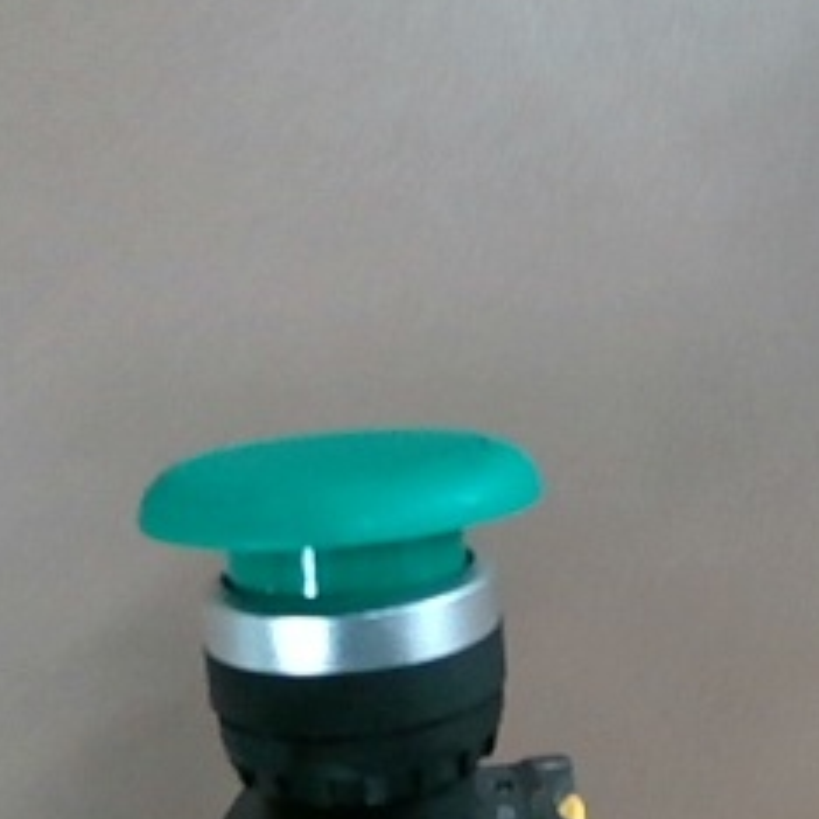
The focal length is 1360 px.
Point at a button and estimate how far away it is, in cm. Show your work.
Pixel: (337, 495)
Edges: (172, 543), (533, 497)
Apparent size = √((533 - 172)² + (543 - 497)²) = 364 px
Real size ≈ 3.5 cm
Distance from the camera = focal length × real size / apparent size = 1360 × 3.5 / 364 = 13.1 cm
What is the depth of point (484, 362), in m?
0.281
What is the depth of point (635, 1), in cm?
26.8
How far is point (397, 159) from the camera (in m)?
0.272
